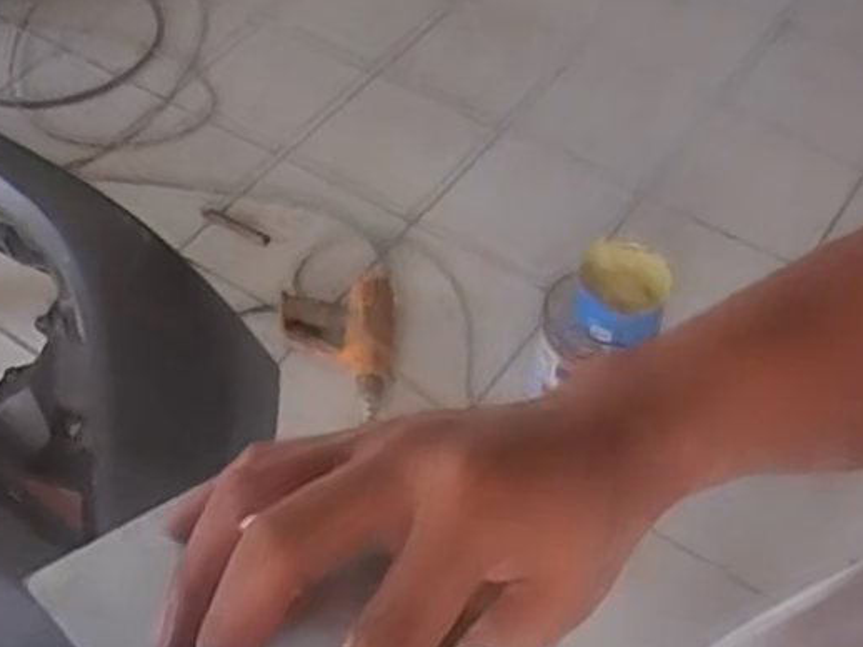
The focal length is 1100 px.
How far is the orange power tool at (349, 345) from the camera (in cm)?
178.3
